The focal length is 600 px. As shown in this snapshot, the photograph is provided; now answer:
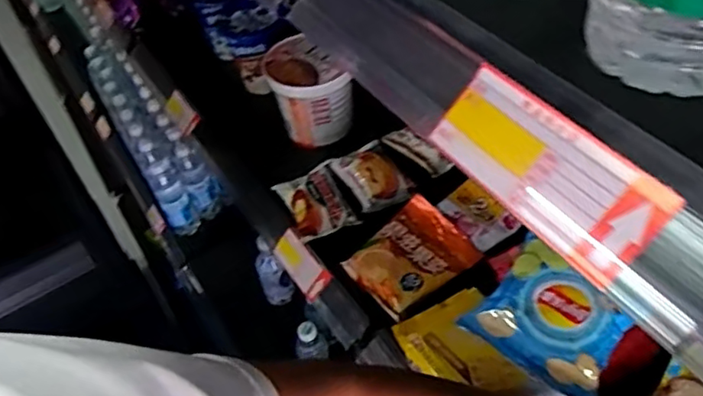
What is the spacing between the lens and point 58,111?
7.182ft

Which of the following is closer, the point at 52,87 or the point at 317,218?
the point at 317,218

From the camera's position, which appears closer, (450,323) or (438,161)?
(450,323)

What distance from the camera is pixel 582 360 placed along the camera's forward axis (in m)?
0.48

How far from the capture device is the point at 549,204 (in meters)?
0.21

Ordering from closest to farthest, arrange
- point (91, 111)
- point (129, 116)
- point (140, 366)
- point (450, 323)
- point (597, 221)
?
point (597, 221) < point (140, 366) < point (450, 323) < point (129, 116) < point (91, 111)

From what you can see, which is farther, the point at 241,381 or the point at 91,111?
the point at 91,111

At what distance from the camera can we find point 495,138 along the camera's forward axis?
0.763 ft

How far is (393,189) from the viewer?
688mm

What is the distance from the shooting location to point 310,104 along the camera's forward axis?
71.2 centimetres

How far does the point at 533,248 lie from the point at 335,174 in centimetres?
26.4

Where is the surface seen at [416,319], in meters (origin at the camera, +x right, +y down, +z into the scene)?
(0.062, 0.116, 0.571)

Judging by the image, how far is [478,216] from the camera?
0.66 meters

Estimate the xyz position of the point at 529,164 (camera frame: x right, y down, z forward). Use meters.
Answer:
(0.065, -0.012, 0.220)

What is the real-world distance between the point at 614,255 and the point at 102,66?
5.103ft

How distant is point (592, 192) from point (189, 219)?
4.128ft

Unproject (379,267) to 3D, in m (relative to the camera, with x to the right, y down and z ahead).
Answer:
(0.029, 0.073, 0.622)

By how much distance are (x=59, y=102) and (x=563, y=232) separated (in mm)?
2288

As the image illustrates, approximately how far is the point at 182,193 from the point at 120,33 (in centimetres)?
42.7

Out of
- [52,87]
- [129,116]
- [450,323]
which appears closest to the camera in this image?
[450,323]

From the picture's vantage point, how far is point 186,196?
4.437 ft

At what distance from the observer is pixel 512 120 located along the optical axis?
0.23 metres

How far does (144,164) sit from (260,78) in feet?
2.06
